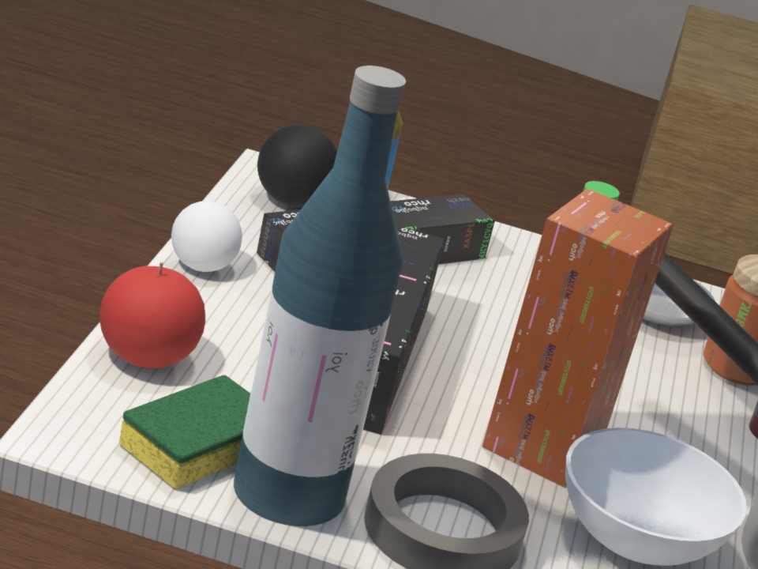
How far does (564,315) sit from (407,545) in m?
0.195

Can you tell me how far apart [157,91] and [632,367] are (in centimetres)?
250.2

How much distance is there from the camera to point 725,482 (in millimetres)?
1142

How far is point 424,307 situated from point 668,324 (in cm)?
23.0

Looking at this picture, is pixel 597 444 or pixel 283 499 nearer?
pixel 283 499

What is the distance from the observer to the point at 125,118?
353.5cm

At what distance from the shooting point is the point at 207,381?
3.763ft

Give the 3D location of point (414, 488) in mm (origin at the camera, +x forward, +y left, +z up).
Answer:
(1122, -24, -139)

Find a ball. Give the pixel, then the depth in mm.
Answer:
(295, 163), 1423 mm

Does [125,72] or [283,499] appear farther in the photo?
[125,72]

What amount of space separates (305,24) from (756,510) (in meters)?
3.252

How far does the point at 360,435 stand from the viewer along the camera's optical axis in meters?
1.068

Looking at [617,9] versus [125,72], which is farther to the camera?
[617,9]

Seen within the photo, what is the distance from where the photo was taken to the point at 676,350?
54.41 inches

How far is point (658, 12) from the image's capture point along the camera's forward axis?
13.794ft

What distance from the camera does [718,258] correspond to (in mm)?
3459

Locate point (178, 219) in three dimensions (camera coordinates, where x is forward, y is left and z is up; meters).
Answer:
(1.314, 0.159, 0.052)

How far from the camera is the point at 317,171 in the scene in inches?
56.22
